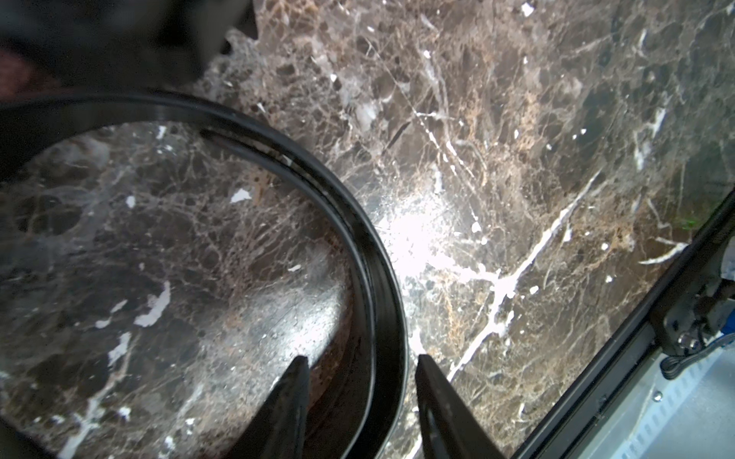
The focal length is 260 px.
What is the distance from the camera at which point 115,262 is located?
0.106 meters

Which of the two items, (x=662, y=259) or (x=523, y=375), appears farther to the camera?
(x=662, y=259)

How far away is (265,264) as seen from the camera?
0.402 feet

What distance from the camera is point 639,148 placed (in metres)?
0.180

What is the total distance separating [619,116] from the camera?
0.558ft

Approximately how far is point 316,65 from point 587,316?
0.795 feet

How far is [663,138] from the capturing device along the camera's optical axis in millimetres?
185

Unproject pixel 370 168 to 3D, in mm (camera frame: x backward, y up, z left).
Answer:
(-130, 26, -5)

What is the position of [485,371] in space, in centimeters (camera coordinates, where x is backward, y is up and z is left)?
(-17.3, -9.3, -8.3)

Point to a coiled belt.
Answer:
(378, 258)

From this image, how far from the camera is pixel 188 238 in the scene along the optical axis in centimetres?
11.2

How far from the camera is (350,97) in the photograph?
0.122m

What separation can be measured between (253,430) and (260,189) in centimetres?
8.4

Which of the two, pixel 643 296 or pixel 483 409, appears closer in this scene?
pixel 483 409

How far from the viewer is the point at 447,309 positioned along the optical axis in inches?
6.15

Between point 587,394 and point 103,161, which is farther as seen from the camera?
point 587,394

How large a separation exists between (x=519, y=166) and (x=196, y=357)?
7.75 inches

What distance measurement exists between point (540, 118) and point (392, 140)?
0.095 m
